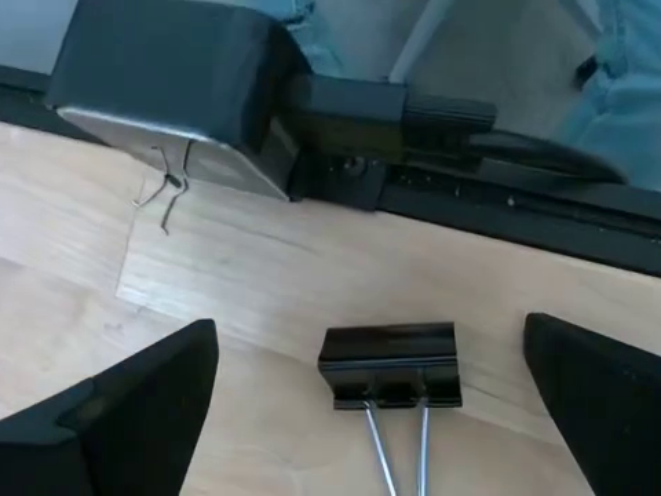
| the spot at [408, 445] ↔ the small black binder clip at pixel [390, 365] distance | 1.0 inches. |
| the spot at [532, 403] vs the spot at [591, 376] farther | The spot at [532, 403]. |
| Euclidean the spot at [128, 256]–the spot at [532, 403] | 4.6 inches. |
| farther from lens, the small black binder clip at pixel [390, 365] or the spot at [635, 423] | The small black binder clip at pixel [390, 365]. |
| distance from camera to the spot at [550, 306] | 4.1 inches. |
| depth to the spot at [128, 256] | 5.2 inches. |
| the spot at [97, 396] depth value | 2.6 inches. |
| the spot at [408, 445] z-depth | 4.3 inches. |
